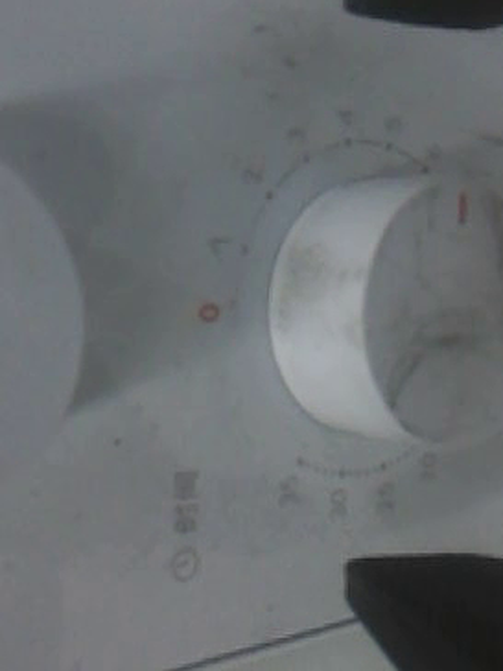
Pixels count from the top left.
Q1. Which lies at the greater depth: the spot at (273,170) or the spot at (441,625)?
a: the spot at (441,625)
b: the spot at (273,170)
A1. b

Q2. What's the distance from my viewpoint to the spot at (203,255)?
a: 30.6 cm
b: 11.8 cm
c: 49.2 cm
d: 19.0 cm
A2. b

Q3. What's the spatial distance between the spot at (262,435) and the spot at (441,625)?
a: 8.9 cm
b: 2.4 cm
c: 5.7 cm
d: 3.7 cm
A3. d

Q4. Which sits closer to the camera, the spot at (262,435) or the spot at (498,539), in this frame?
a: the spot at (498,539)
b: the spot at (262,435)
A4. b

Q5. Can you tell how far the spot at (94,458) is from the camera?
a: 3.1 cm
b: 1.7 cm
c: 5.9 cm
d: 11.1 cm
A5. d

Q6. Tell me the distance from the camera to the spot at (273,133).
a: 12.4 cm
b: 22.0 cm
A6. a

